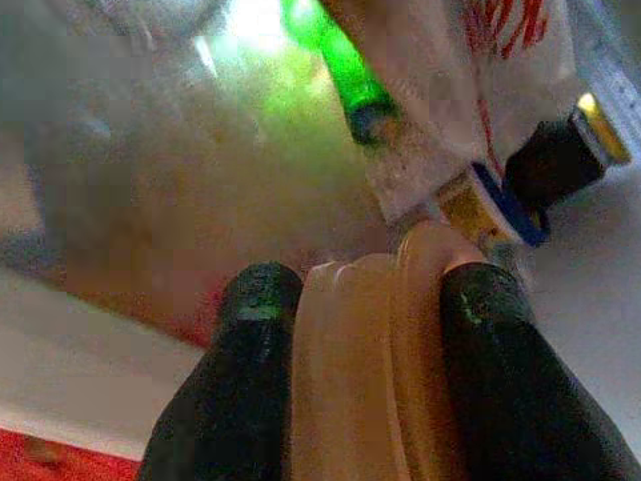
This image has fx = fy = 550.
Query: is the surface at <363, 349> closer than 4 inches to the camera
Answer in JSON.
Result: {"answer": true}
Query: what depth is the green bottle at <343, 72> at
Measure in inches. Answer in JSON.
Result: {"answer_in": 13.3}
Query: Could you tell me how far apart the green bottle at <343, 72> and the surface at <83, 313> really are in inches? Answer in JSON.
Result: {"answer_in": 9.6}
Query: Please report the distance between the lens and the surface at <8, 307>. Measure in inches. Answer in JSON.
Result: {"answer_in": 5.0}
